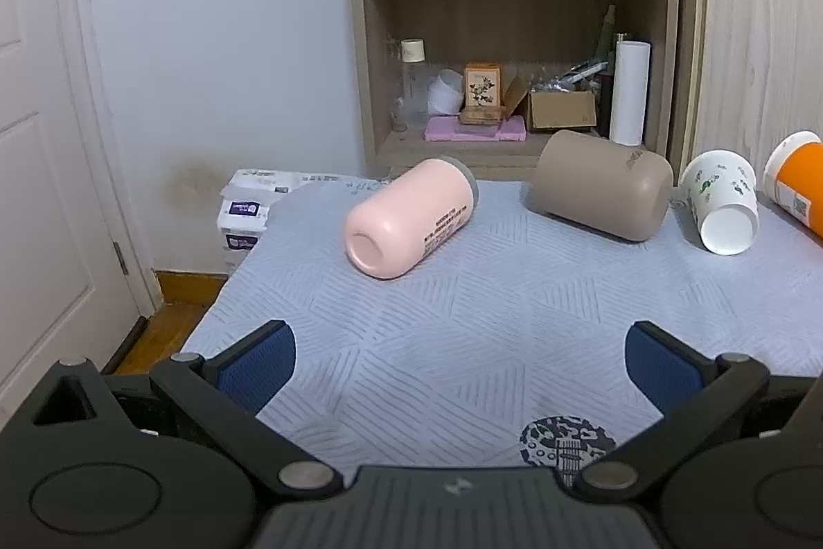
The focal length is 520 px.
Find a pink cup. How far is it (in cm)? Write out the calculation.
Position in the image: (419, 210)
Edge pixels: (388, 183), (433, 250)
Apparent size = √((433 - 388)² + (250 - 183)²) = 81 px
Real size ≈ 6.0 cm
Distance from the camera = focal length × real size / apparent size = 520 × 6.0 / 81 = 38.5 cm
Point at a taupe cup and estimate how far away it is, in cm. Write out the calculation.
Position in the image: (604, 185)
Edge pixels: (589, 226), (615, 143)
Apparent size = √((615 - 589)² + (226 - 143)²) = 87 px
Real size ≈ 7.2 cm
Distance from the camera = focal length × real size / apparent size = 520 × 7.2 / 87 = 43.0 cm
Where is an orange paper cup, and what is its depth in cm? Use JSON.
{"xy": [808, 179], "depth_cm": 40.5}
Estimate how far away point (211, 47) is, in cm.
110.6
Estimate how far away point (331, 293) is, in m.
0.363
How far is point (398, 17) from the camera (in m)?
0.964
